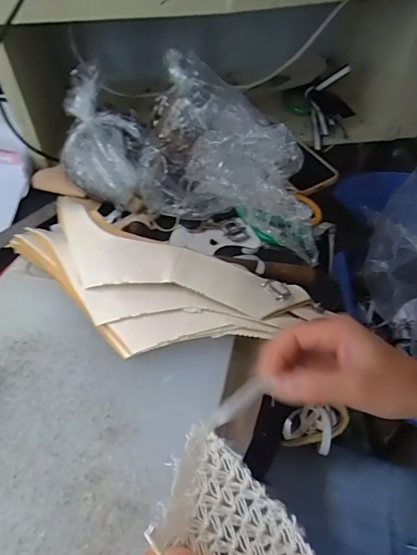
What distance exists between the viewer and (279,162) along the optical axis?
0.53 meters

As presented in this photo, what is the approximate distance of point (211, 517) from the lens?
218 mm

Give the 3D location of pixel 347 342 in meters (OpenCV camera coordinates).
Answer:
(0.094, 0.044, 0.282)

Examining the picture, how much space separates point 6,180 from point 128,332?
382 millimetres

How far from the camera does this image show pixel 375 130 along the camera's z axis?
696mm

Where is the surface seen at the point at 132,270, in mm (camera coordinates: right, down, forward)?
(-74, -7, 408)

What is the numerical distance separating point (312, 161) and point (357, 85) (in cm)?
17.0

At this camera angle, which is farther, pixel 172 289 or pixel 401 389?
pixel 172 289

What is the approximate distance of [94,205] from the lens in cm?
59.7

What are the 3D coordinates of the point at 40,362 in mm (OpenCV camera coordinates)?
(-154, 78, 385)

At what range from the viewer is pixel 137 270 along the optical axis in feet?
1.33

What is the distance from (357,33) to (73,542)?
750 mm

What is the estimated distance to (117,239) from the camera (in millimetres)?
428

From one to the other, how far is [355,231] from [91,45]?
0.62m

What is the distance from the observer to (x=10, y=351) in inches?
15.55

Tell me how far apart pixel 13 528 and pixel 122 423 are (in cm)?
10.1

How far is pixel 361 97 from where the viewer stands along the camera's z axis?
0.72 meters

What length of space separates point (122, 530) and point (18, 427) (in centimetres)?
12.2

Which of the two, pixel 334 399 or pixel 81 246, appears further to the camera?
pixel 81 246

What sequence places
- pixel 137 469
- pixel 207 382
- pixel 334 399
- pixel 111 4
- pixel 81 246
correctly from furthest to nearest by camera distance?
pixel 111 4 > pixel 81 246 > pixel 207 382 > pixel 137 469 > pixel 334 399

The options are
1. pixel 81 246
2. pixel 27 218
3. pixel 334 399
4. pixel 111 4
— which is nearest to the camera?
pixel 334 399

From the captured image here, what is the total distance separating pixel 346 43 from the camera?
0.69m

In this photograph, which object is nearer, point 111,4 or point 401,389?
point 401,389
